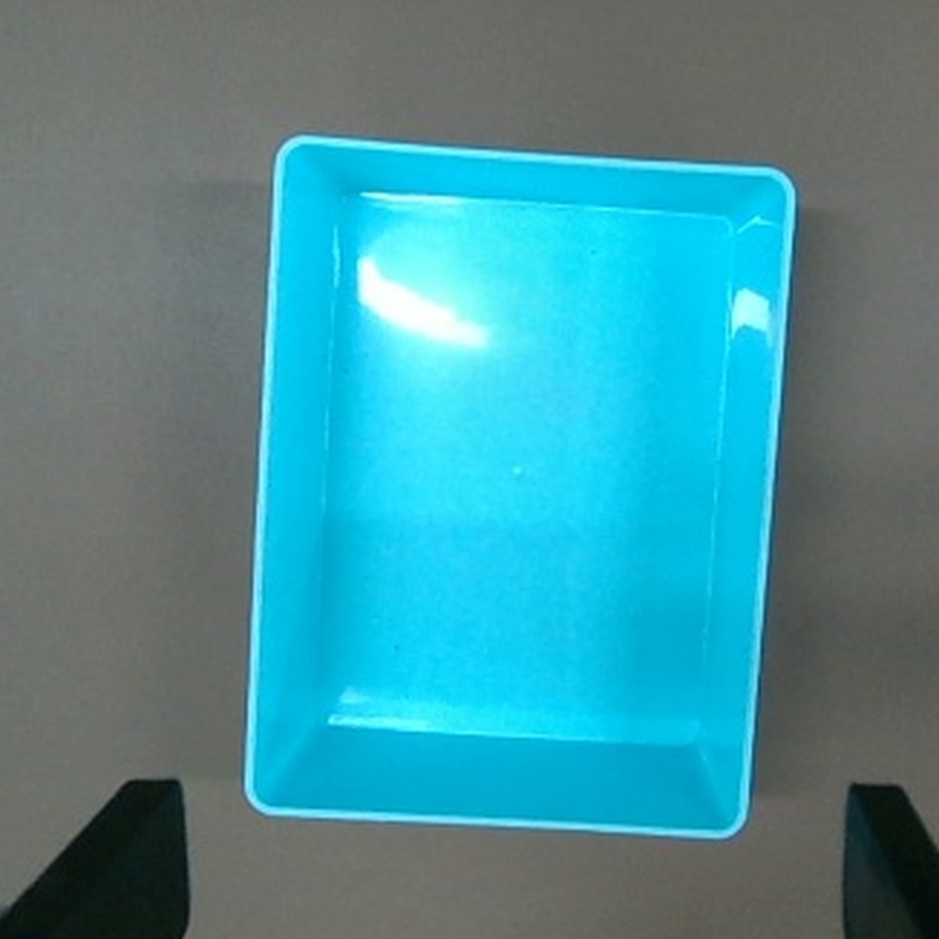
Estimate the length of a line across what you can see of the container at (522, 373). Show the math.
True span ~ 32.6 cm
Edge pixels: (495, 821), (536, 157)
Span in pixels = sqrt((536 - 495)**2 + (821 - 157)**2) = 665 px
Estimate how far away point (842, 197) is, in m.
0.622
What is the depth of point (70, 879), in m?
0.124
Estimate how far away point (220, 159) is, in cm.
60.8
